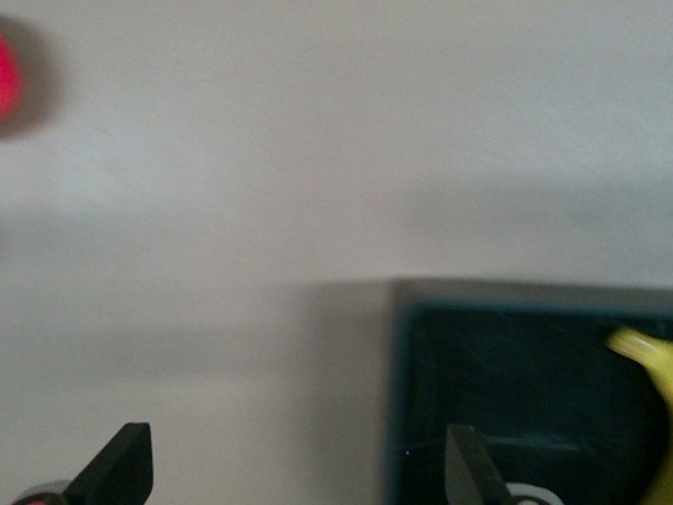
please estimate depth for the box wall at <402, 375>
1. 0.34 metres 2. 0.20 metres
1
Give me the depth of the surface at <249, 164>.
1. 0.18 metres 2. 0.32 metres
2
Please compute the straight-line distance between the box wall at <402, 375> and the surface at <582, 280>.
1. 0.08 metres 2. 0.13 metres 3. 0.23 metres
2
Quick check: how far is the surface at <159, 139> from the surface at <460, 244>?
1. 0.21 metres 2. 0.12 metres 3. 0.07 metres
1
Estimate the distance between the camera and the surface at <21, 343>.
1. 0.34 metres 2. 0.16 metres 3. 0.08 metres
1
